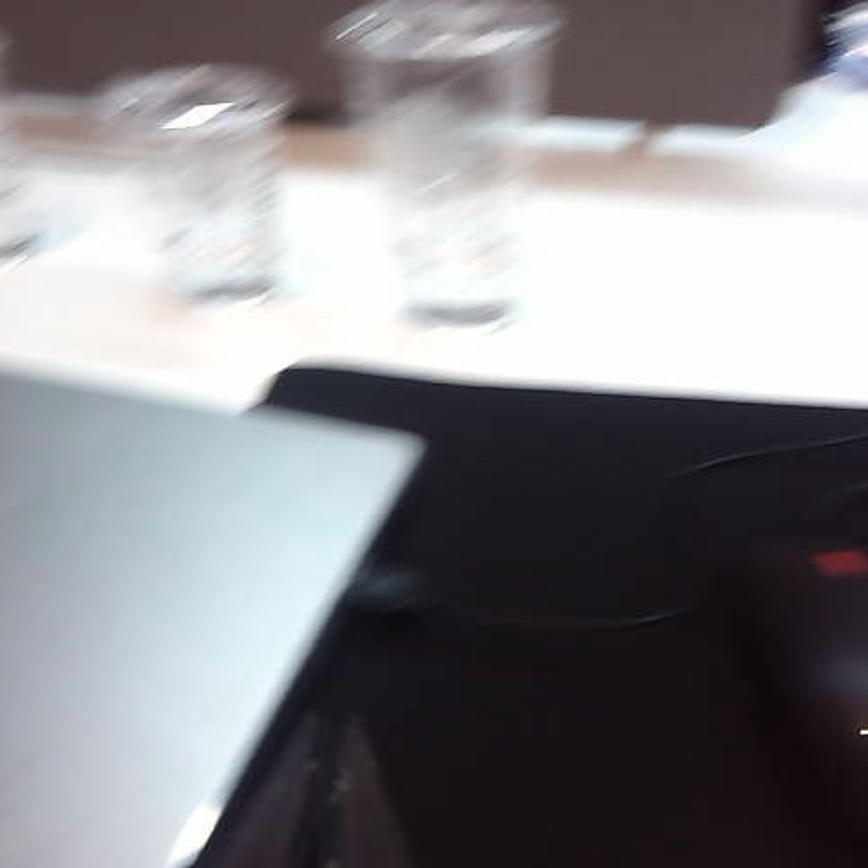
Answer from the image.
1. hmm, the laptop located at (87, 583)... left of my hand or right?
left
2. What distance along the pointing axis separates the jaws from the laptop located at (87, 583) (inches)?
5.0 in
